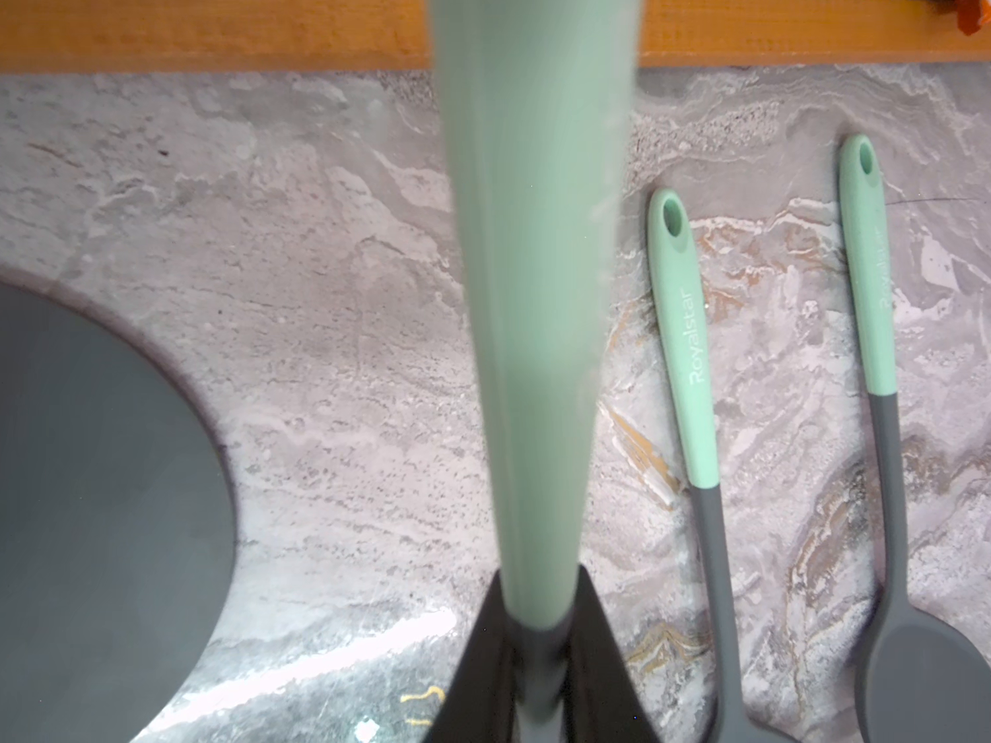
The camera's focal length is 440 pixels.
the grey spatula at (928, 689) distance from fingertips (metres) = 0.268
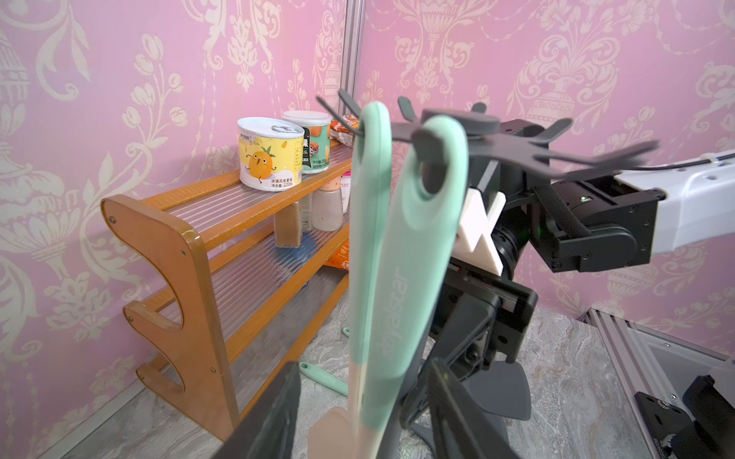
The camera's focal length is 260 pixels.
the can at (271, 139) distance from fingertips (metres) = 0.249
